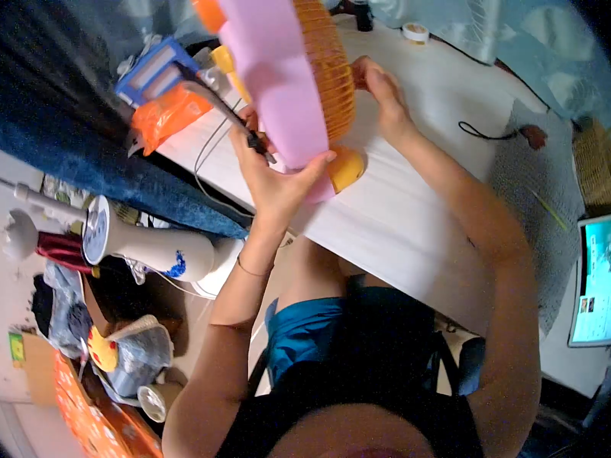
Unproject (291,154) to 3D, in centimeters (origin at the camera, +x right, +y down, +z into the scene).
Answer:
(-1.3, -7.2, 21.9)

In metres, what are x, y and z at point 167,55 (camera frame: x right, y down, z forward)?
(-0.372, -0.482, 0.428)

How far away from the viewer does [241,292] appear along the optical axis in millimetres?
315

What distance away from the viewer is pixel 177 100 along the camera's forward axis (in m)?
0.473

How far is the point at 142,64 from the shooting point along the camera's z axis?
0.416 meters

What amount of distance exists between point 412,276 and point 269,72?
0.292 meters

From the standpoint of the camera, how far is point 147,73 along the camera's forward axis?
44.8cm

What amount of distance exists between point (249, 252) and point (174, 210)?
25.73 inches

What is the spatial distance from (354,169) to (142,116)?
57.9cm

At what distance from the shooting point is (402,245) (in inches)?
11.99

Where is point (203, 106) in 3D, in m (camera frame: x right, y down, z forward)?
(-0.253, -0.309, 0.489)

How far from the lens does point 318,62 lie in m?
0.169

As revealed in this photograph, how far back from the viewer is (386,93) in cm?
18.8

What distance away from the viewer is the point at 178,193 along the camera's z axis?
744mm

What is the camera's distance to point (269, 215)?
0.260 m
